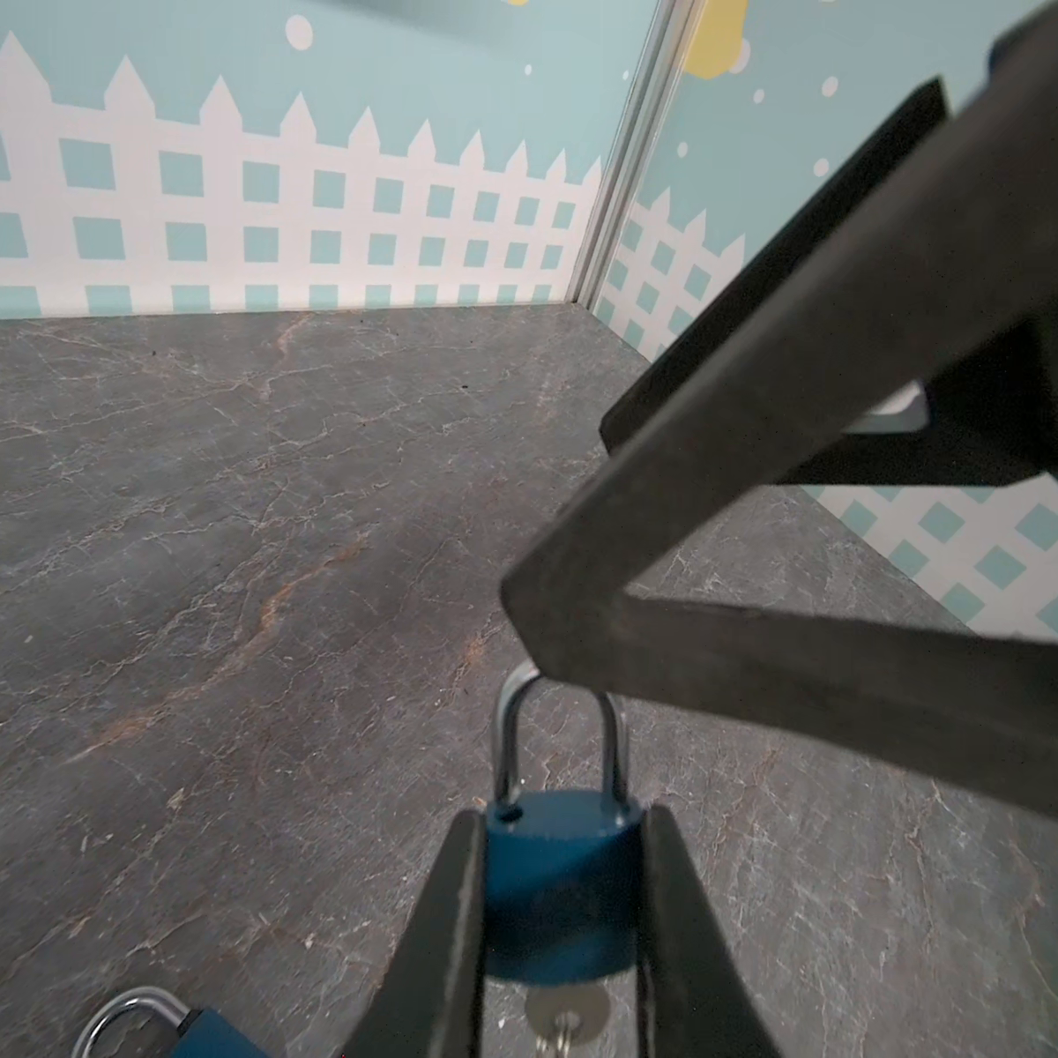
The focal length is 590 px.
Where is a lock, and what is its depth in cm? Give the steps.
Position in the image: (563, 850)
Edge pixels: (486, 822), (637, 824)
Size in pixels = √((637 - 486)² + (824 - 822)²) = 151 px
Actual size ≈ 2.3 cm
Depth = focal length × actual size / size in pixels = 590 × 2.3 / 151 = 9.0 cm
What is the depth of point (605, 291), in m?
0.818
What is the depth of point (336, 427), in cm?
45.0
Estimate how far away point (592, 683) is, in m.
0.074
